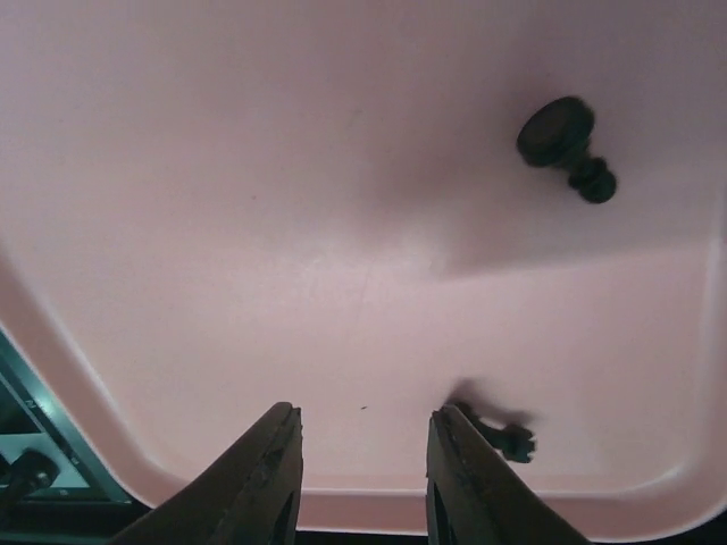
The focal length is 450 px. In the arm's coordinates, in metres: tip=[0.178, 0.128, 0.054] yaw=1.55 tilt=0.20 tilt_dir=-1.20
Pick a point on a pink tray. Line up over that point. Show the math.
Pink tray: pixel (274, 201)
Spot straight below the gripper: (396, 316)
Error right in the image ~ -0.035 m
Error up in the image ~ 0.033 m
Image right, in the arm's axes = (cos(yaw), sin(yaw)) = (cos(1.55), sin(1.55)) = (0.021, 1.000)
Image up, in the arm's axes = (-sin(yaw), cos(yaw)) = (-1.000, 0.021)
Move = error right * image right + error up * image up = -0.035 * (0.021, 1.000) + 0.033 * (-1.000, 0.021) = (-0.034, -0.034) m
New position = tip + move = (0.178, 0.128) + (-0.034, -0.034) = (0.144, 0.094) m
Length of the move = sqrt((-0.034)**2 + (-0.034)**2) = 0.048 m
Lined up to begin with (within 0.02 m)? 0.048 >= 0.02, so no
